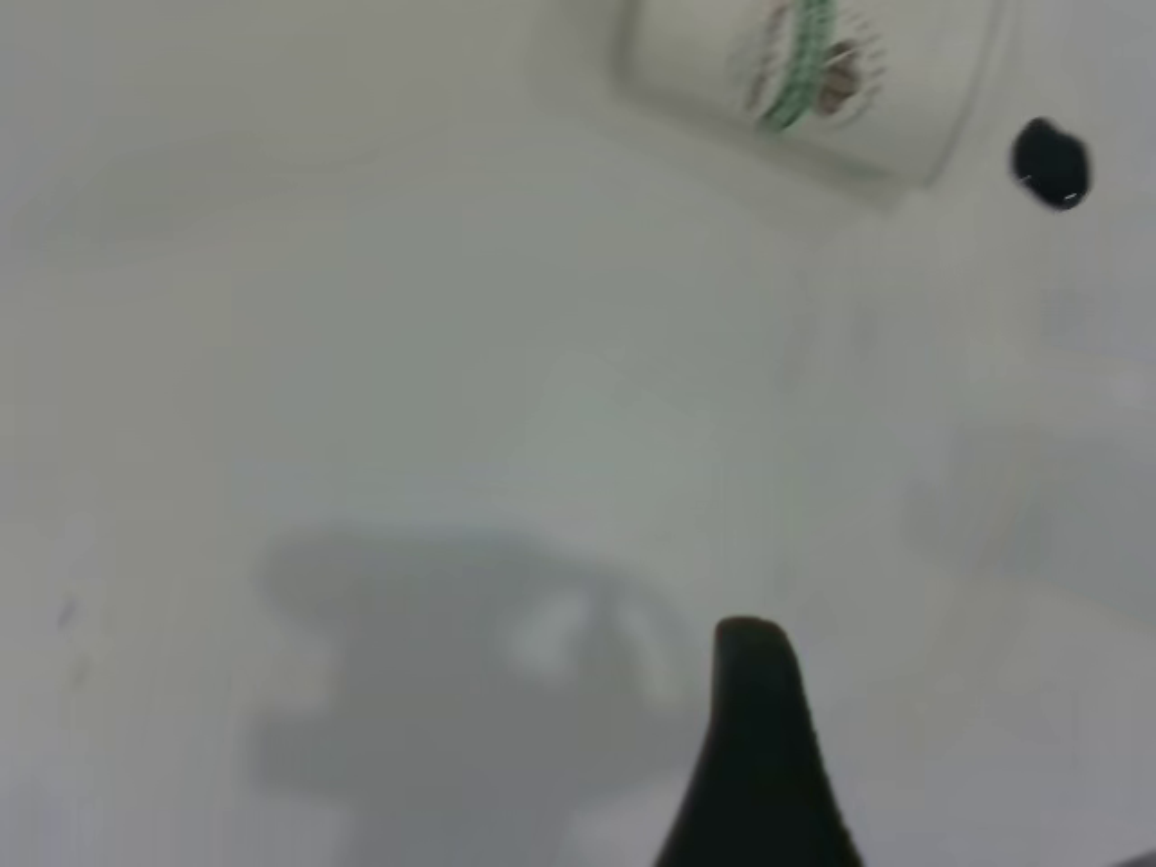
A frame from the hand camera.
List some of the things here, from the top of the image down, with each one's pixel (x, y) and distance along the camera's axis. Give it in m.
1. white paper cup: [887, 85]; 0.384 m
2. small black object: [1052, 163]; 0.459 m

